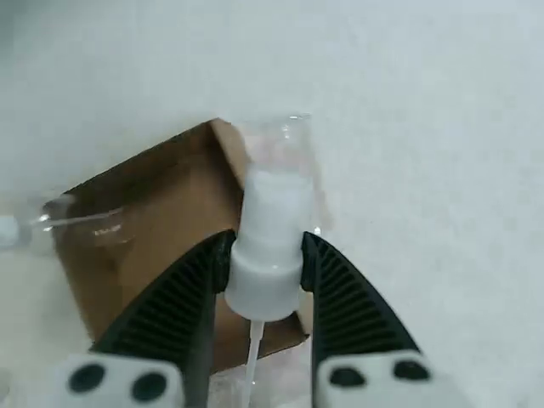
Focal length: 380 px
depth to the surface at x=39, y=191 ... 32.0 cm
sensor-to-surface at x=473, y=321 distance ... 27.2 cm
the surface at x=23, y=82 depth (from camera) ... 31.8 cm
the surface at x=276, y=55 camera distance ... 28.2 cm
